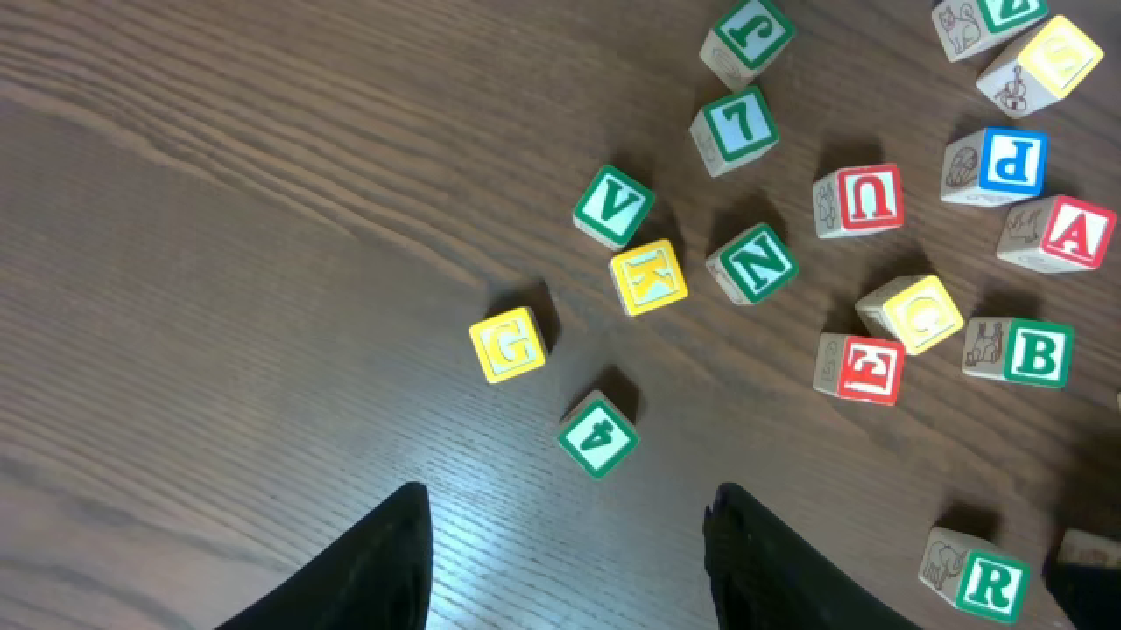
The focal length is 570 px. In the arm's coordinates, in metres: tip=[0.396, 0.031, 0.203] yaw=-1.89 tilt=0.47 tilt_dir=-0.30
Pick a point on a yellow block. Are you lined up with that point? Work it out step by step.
Yellow block: pixel (503, 335)
Spot straight below the gripper: (565, 386)
Gap right in the image ≈ -0.029 m
Gap up in the image ≈ 0.027 m
Image right, in the arm's axes = (cos(yaw), sin(yaw)) = (cos(-1.89), sin(-1.89)) = (-0.314, -0.949)
Image up, in the arm's axes = (-sin(yaw), cos(yaw)) = (0.949, -0.314)
Move = gap right × image right + gap up × image up = -0.029 × (-0.314, -0.949) + 0.027 × (0.949, -0.314) = (0.035, 0.019) m
New position = tip + move = (0.396, 0.031) + (0.035, 0.019) = (0.431, 0.050) m
Distance to move = √(0.035² + 0.019²) = 0.040 m
Lined up (within 0.02 m)? 0.040 ≥ 0.02, so no
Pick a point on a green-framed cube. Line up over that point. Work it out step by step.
Green-framed cube: pixel (617, 202)
Spot straight below the gripper: (565, 386)
Gap right in the image ≈ 0.025 m
Gap up in the image ≈ 0.091 m
Image right, in the arm's axes = (cos(yaw), sin(yaw)) = (cos(-1.89), sin(-1.89)) = (-0.314, -0.949)
Image up, in the arm's axes = (-sin(yaw), cos(yaw)) = (0.949, -0.314)
Move = gap right × image right + gap up × image up = 0.025 × (-0.314, -0.949) + 0.091 × (0.949, -0.314) = (0.079, -0.052) m
New position = tip + move = (0.396, 0.031) + (0.079, -0.052) = (0.475, -0.021) m
Distance to move = √(0.079² + (-0.052)²) = 0.095 m
Lined up to begin with (within 0.02 m)? 0.095 ≥ 0.02, so no
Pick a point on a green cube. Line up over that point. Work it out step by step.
Green cube: pixel (598, 438)
Spot straight below the gripper: (565, 386)
Gap right in the image ≈ 0.017 m
Gap up in the image ≈ -0.022 m
Image right, in the arm's axes = (cos(yaw), sin(yaw)) = (cos(-1.89), sin(-1.89)) = (-0.314, -0.949)
Image up, in the arm's axes = (-sin(yaw), cos(yaw)) = (0.949, -0.314)
Move = gap right × image right + gap up × image up = 0.017 × (-0.314, -0.949) + (-0.022) × (0.949, -0.314) = (-0.026, -0.009) m
New position = tip + move = (0.396, 0.031) + (-0.026, -0.009) = (0.370, 0.022) m
Distance to move = √((-0.026)² + (-0.009)²) = 0.028 m
Lined up to begin with (within 0.02 m)? 0.028 ≥ 0.02, so no
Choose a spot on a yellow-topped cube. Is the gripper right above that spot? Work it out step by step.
Yellow-topped cube: pixel (908, 314)
Spot straight below the gripper: (565, 386)
Gap right in the image ≈ 0.164 m
Gap up in the image ≈ 0.039 m
Image right, in the arm's axes = (cos(yaw), sin(yaw)) = (cos(-1.89), sin(-1.89)) = (-0.314, -0.949)
Image up, in the arm's axes = (-sin(yaw), cos(yaw)) = (0.949, -0.314)
Move = gap right × image right + gap up × image up = 0.164 × (-0.314, -0.949) + 0.039 × (0.949, -0.314) = (-0.014, -0.168) m
New position = tip + move = (0.396, 0.031) + (-0.014, -0.168) = (0.382, -0.137) m
Distance to move = √((-0.014)² + (-0.168)²) = 0.169 m
Lined up (within 0.02 m)? 0.169 ≥ 0.02, so no
